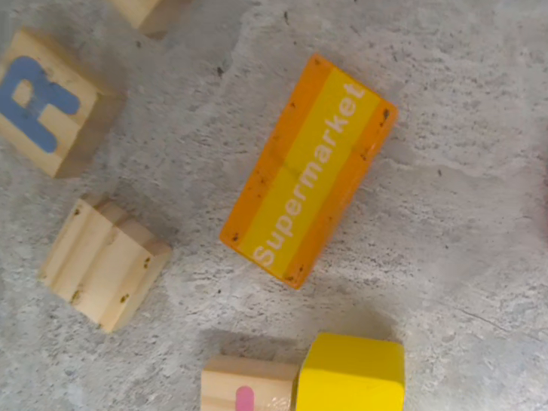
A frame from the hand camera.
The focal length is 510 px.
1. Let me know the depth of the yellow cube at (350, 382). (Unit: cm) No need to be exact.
around 14 cm
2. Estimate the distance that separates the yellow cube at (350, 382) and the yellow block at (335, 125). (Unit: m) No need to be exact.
around 0.07 m
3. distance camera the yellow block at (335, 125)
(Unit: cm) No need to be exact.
around 14 cm
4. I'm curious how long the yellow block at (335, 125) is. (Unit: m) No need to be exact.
around 0.06 m
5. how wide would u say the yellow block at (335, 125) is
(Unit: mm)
around 28 mm
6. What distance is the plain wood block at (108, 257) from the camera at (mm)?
around 158 mm
